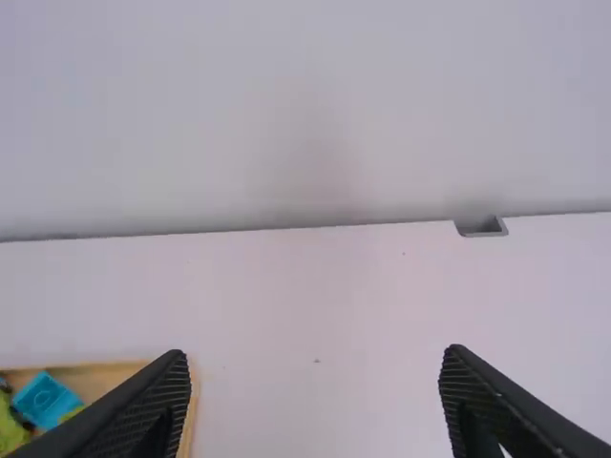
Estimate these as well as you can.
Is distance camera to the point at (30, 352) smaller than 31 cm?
no
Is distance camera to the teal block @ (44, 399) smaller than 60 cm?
yes
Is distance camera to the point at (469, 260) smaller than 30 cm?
no
